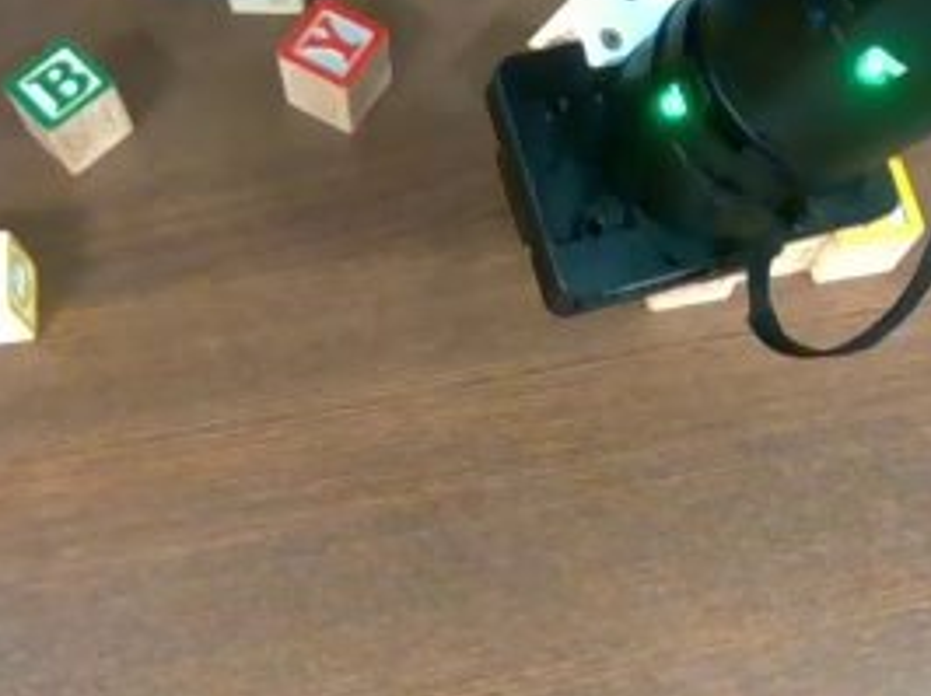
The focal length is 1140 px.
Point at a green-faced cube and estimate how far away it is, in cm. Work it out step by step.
Position in the image: (64, 96)
Opposite edges: (36, 62), (108, 152)
Apparent size = sqrt((108 - 36)^2 + (152 - 62)^2) = 115 px
Real size ≈ 4.0 cm
Depth = focal length * real size / apparent size = 1140 * 4.0 / 115 = 39.7 cm
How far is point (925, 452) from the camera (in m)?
0.386
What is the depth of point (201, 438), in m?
0.391
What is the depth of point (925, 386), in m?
0.394
